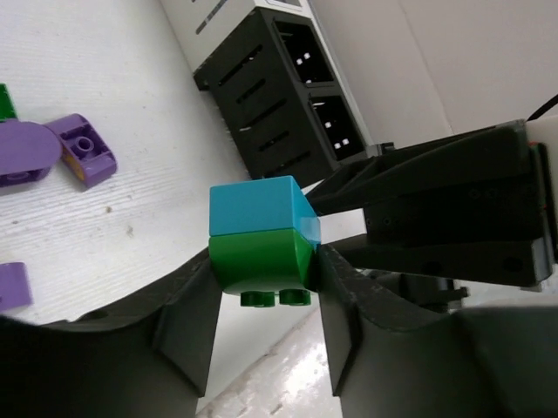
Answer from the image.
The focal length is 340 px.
In this picture, how far from the camera is the spot at 421,103?
=> 734 millimetres.
The spot at 384,156 — depth?
=> 199 millimetres.
Length of the straight line joining the spot at 439,273 and the spot at 516,131?
=> 70 millimetres.
Give me the depth of the spot at 516,131.
=> 139 millimetres.
camera to the spot at 439,273 distance pls
=> 163 millimetres.
What distance separates the spot at 179,340 from the camera?
=> 89 millimetres.
Hey, which is nearer the camera, the spot at 152,164 or the spot at 432,300?
=> The spot at 152,164.
Please determine how far apart the spot at 421,103 and the spot at 432,300 are.
=> 463 millimetres.
